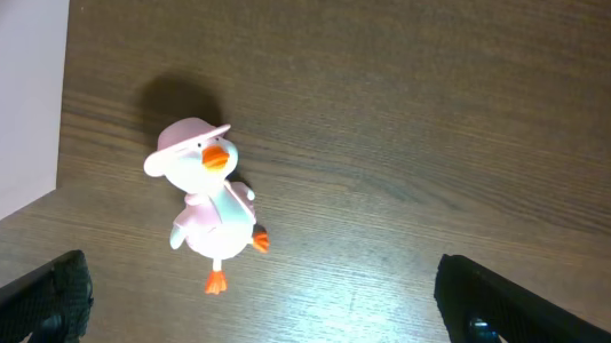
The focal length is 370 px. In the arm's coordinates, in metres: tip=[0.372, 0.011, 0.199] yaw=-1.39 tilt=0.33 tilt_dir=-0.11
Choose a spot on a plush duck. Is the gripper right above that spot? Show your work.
Plush duck: pixel (193, 159)
Spot straight below the gripper: (243, 150)
Error right in the picture: about -0.034 m
Error up in the picture: about 0.001 m
Picture right, in the arm's axes = (cos(yaw), sin(yaw)) = (cos(-1.39), sin(-1.39)) = (0.180, -0.984)
Picture up, in the arm's axes = (-sin(yaw), cos(yaw)) = (0.984, 0.180)
Move = error right * picture right + error up * picture up = -0.034 * (0.180, -0.984) + 0.001 * (0.984, 0.180) = (-0.005, 0.034) m
Goal = tip + move = (0.372, 0.011) + (-0.005, 0.034) = (0.367, 0.045) m
Length of the move = sqrt((-0.005)^2 + 0.034^2) = 0.034 m
Lined up (within 0.02 m)? 0.034 >= 0.02, so no
